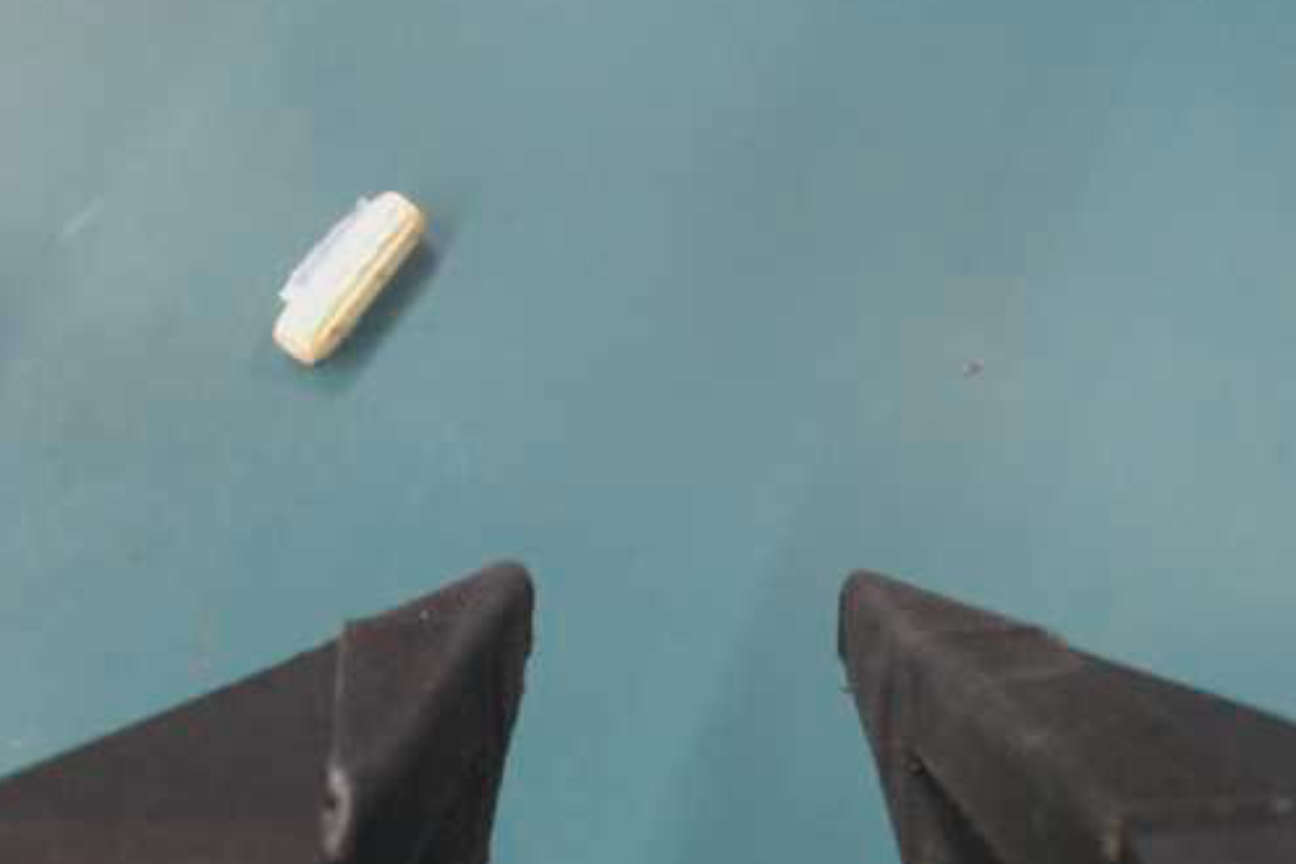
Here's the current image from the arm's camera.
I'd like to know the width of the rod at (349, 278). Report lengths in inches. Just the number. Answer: 0.4
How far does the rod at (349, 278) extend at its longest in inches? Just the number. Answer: 1.0
